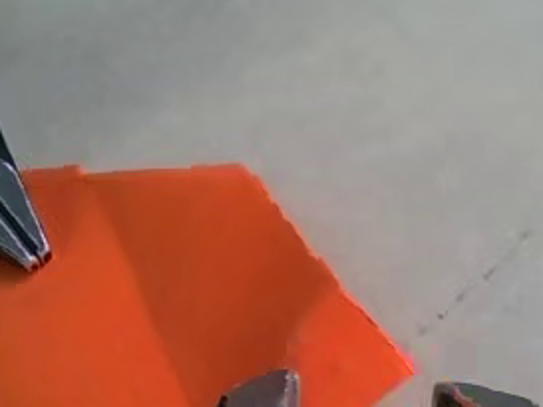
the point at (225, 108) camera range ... 20.1 centimeters
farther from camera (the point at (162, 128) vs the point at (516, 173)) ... the point at (162, 128)
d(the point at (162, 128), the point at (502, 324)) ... 10.3 centimeters
